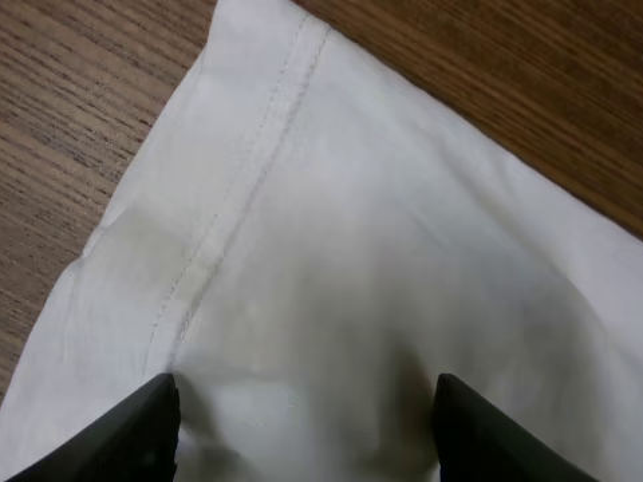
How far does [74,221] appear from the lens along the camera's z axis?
10.3cm

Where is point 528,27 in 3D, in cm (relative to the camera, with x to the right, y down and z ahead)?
(5.5, -5.7, 11.7)

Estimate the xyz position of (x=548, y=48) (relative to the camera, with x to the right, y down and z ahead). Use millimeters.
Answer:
(61, -52, 118)

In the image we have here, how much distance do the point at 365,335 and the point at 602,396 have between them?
2.62 inches

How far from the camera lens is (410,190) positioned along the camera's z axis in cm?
11.0

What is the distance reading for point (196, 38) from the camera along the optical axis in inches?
4.24

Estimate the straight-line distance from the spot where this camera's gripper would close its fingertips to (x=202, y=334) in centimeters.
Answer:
2.9

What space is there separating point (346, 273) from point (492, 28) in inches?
2.99

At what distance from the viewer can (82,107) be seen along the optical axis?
0.342 ft

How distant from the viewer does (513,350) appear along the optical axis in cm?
11.5

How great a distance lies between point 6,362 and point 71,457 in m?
0.06

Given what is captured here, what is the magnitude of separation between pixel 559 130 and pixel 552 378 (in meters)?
0.07

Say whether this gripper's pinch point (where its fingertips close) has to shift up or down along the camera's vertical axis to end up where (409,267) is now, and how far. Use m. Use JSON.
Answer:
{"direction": "up", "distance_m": 0.027}

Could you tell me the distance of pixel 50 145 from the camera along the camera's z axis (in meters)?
0.10

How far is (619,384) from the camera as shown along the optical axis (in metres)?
0.12

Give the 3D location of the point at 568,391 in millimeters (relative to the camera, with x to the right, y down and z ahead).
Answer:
(65, 40, 116)

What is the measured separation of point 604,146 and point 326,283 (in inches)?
3.32

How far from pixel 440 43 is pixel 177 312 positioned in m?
0.10

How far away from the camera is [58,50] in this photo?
0.341ft

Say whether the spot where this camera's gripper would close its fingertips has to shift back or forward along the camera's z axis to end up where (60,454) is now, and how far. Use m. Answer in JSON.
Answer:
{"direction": "back", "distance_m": 0.035}

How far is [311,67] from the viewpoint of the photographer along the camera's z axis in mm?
107

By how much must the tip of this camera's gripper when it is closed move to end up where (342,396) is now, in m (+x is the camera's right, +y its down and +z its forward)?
(0.009, 0.005, 0.014)
